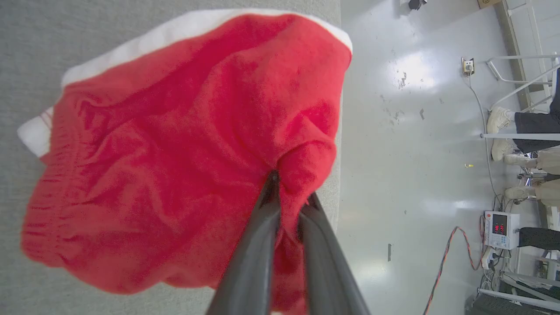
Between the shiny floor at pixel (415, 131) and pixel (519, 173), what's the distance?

229.1 cm

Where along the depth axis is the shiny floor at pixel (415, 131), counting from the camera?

115.4 cm

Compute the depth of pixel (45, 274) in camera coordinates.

11.4 cm

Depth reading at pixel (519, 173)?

230.3 cm

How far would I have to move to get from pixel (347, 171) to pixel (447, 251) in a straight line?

102.0 cm

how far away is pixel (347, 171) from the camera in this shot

83.6 cm

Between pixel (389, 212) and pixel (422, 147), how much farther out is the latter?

21.8 cm

